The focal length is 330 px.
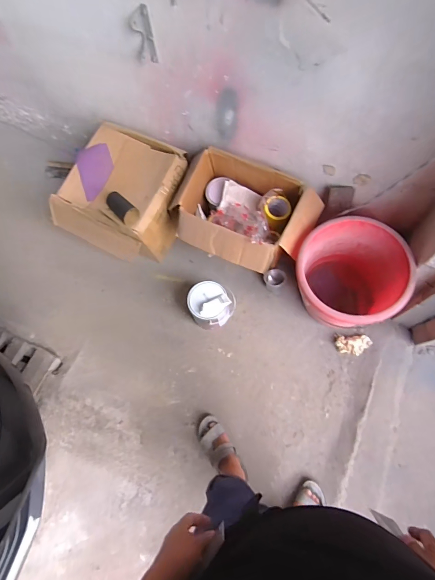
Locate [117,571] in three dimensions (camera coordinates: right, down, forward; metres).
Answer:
(-0.339, 0.952, 1.146)

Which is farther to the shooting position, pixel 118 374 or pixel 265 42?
pixel 118 374

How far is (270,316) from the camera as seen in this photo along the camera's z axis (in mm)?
1419

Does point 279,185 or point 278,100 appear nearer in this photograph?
point 278,100

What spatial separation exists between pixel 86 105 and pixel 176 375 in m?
1.253

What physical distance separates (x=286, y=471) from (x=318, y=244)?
0.849 metres

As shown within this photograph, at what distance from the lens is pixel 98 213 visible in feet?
4.199

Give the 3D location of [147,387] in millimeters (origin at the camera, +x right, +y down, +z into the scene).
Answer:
(-281, 389, 1341)

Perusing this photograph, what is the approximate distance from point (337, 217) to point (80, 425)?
1.266 m

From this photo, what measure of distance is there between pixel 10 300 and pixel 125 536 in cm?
109.7

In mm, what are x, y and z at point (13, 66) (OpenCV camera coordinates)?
(-885, -970, 1431)

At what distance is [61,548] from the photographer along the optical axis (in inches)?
46.19

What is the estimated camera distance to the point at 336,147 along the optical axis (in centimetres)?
108.6

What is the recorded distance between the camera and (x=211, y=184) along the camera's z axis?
1355 mm

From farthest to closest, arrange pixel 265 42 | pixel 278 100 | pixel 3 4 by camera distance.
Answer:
1. pixel 3 4
2. pixel 278 100
3. pixel 265 42

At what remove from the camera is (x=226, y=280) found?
57.92 inches

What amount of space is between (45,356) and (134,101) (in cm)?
110.9

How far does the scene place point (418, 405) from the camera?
4.335 feet

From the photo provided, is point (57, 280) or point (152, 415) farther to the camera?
point (57, 280)

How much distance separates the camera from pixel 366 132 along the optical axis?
1005 millimetres

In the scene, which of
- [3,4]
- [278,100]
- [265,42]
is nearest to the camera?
[265,42]

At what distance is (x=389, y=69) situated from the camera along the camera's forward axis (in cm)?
81.3

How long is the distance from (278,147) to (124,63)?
62.1cm
